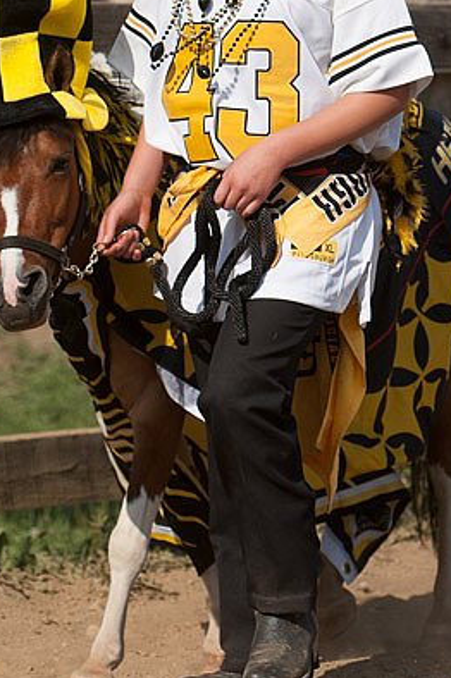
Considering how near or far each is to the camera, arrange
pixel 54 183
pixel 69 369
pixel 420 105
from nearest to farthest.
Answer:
pixel 54 183
pixel 420 105
pixel 69 369

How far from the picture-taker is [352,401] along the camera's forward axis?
9.27m

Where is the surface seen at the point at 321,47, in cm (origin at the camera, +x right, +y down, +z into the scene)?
(21, -64, 891)

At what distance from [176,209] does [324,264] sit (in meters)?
0.51

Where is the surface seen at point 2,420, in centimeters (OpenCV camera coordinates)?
(-85, 31, 1553)

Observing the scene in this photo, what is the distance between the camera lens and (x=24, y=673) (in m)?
10.2

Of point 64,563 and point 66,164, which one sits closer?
point 66,164

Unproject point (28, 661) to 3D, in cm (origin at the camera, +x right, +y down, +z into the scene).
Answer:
(-51, 83, 1041)

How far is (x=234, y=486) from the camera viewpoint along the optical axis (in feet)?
29.4

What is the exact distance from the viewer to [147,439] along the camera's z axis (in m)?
9.44

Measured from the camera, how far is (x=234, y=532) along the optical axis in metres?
9.17

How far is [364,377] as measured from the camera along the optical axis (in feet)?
30.3

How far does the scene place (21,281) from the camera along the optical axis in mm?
8524

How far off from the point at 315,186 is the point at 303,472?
0.81 m

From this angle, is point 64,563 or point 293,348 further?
point 64,563

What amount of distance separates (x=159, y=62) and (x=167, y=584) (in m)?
3.04

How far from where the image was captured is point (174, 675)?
10.1 meters

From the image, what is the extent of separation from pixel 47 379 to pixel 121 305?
7426mm

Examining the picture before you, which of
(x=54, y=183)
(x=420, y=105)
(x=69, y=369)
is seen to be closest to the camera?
(x=54, y=183)

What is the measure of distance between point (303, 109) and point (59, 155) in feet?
1.80

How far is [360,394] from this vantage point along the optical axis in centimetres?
925

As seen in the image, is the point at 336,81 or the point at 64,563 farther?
the point at 64,563

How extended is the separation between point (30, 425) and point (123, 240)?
6.36m
